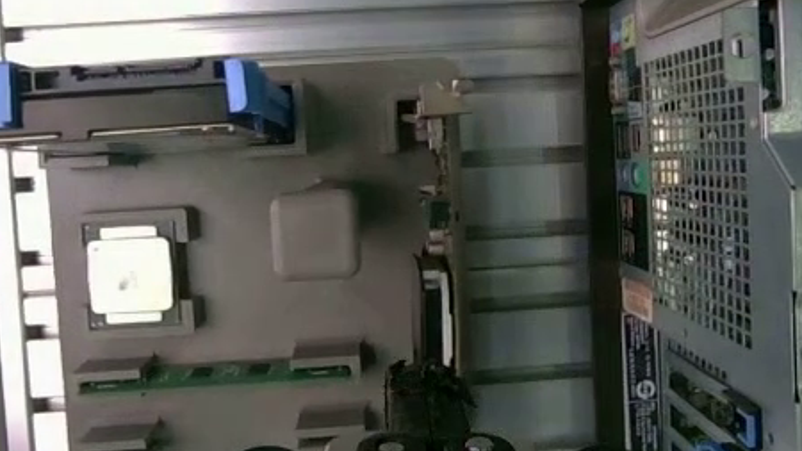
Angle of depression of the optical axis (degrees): 84
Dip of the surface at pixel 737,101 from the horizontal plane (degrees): 89
